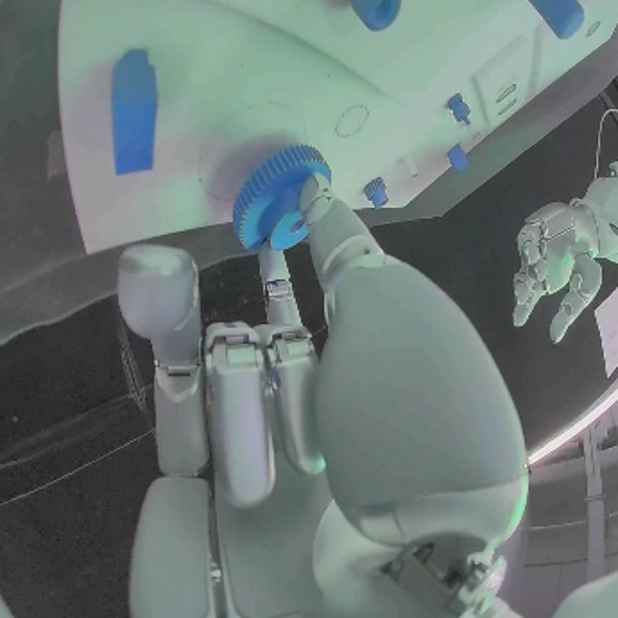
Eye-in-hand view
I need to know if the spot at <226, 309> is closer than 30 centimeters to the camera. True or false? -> false
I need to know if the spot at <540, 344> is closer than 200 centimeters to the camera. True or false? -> true
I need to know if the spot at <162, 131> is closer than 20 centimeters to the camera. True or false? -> true
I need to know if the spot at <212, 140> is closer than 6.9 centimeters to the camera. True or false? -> false
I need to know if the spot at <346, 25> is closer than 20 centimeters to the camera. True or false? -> true
